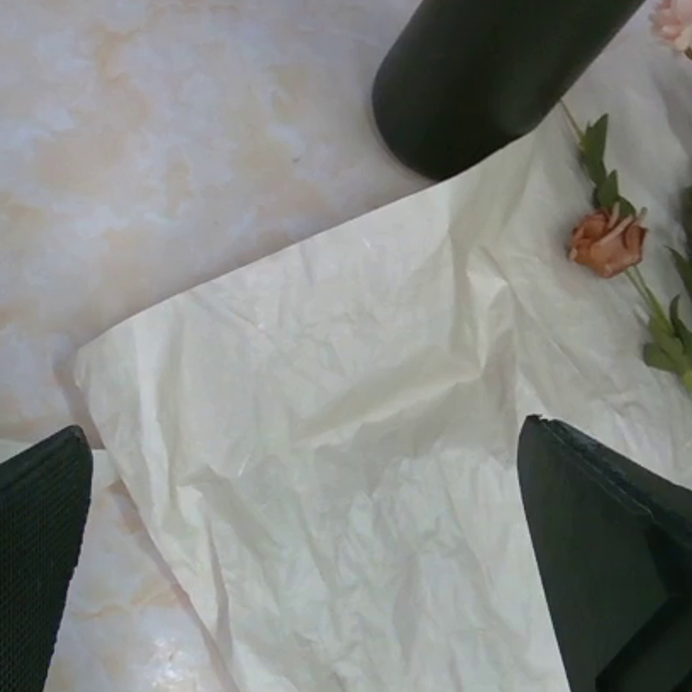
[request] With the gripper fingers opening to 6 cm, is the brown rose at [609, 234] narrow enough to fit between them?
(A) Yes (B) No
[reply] (A)
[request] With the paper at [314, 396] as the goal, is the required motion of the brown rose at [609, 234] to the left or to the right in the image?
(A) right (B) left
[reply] (B)
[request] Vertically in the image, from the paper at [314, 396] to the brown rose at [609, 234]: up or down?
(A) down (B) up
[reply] (B)
